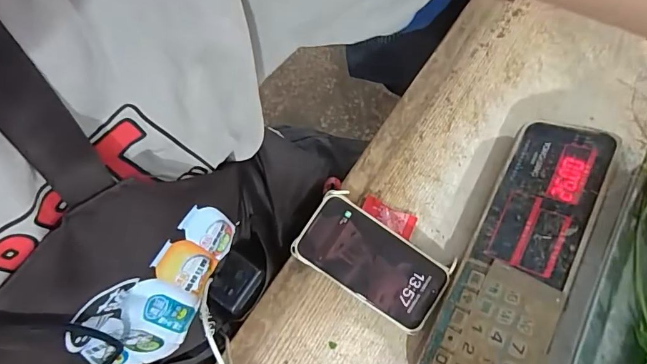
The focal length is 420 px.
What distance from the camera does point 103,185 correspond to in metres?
0.217

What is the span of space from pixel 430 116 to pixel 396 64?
23.1cm

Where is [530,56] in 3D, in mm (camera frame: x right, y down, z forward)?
(281, -170, 554)

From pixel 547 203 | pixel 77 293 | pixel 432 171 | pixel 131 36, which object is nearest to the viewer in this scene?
pixel 131 36

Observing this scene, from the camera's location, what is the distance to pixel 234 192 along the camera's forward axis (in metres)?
0.440

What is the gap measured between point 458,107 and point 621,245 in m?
0.242

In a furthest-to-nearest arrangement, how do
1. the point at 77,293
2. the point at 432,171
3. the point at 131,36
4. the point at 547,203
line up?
the point at 432,171
the point at 547,203
the point at 77,293
the point at 131,36

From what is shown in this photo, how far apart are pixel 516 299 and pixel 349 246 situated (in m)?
0.174

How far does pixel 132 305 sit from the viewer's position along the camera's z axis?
35.1 centimetres

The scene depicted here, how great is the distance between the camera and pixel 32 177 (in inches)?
7.79

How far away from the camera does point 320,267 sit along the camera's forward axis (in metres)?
0.456

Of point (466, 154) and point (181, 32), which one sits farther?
point (466, 154)

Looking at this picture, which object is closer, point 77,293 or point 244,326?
point 77,293

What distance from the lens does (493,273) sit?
0.436 m

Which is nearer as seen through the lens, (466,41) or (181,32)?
(181,32)

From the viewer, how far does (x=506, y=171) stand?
0.476 meters

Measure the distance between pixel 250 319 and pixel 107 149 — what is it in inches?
11.32

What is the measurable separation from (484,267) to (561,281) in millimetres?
72

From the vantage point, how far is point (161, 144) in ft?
0.784

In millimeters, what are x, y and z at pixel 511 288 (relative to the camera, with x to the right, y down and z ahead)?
(190, 106, 420)

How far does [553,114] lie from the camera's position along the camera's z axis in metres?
0.536

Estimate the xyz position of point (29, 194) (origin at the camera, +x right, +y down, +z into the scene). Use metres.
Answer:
(-0.137, 0.006, 0.200)

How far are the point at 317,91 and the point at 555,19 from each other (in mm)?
736
